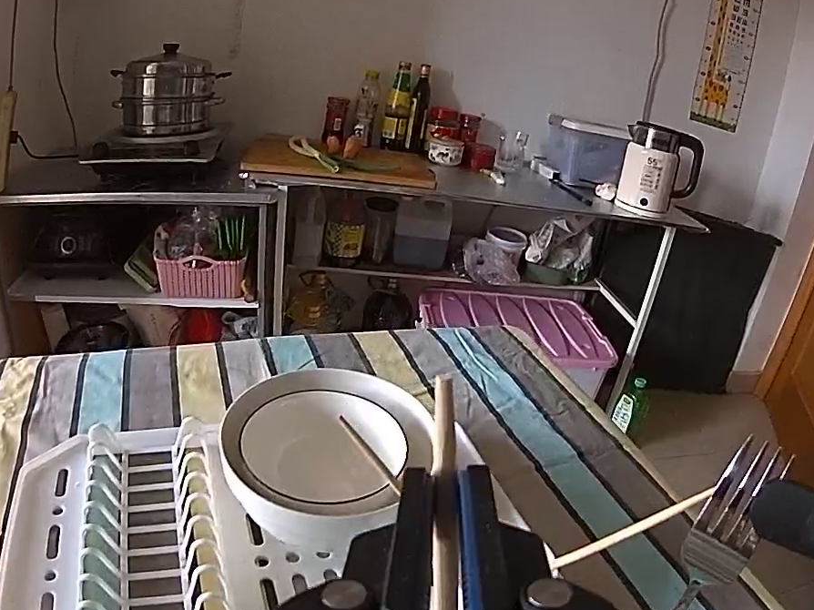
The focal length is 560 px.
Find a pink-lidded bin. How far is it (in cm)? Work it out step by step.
Location: (564, 330)
Edge pixels: (441, 288), (615, 363)
Size in pixels = sqrt((615 - 441)^2 + (363 - 288)^2) = 189 px
Physical size: about 56.2 cm
Depth = focal length * physical size / size in pixels = 560 * 56.2 / 189 = 166.5 cm
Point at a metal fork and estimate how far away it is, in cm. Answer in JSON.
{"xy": [726, 532], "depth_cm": 15.5}
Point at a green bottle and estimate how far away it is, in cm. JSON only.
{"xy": [630, 409], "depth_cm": 160.9}
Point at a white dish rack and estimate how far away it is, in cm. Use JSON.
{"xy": [129, 536], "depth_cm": 34.3}
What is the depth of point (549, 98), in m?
1.589
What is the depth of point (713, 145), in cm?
178.4
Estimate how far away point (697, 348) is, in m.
1.954
